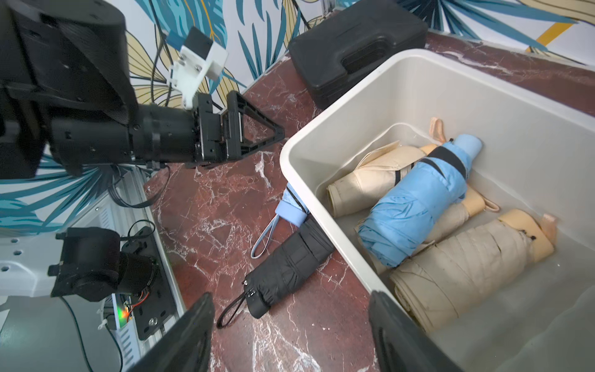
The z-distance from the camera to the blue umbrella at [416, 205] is 23 cm.
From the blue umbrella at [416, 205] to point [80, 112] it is 32 cm.
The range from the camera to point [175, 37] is 48 cm.
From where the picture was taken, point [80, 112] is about 17 cm away.
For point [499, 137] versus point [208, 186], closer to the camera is point [499, 137].
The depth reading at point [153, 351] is 6 cm.
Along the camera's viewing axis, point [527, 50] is 38 cm out.
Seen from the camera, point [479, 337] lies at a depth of 23 cm.
